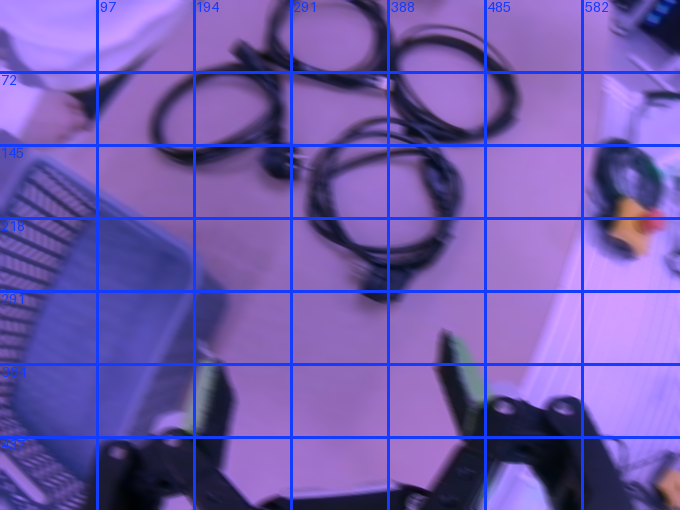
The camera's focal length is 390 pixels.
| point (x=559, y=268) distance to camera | 39.3 centimetres |
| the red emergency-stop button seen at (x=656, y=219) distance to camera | 46.5 centimetres |
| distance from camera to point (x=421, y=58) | 44.3 centimetres |
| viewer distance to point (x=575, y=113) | 44.2 centimetres |
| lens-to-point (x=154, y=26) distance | 40.7 centimetres |
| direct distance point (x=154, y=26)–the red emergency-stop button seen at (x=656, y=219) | 79.3 centimetres |
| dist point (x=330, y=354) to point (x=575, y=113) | 45.5 centimetres |
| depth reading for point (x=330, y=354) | 36.2 centimetres |
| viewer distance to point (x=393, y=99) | 42.1 centimetres |
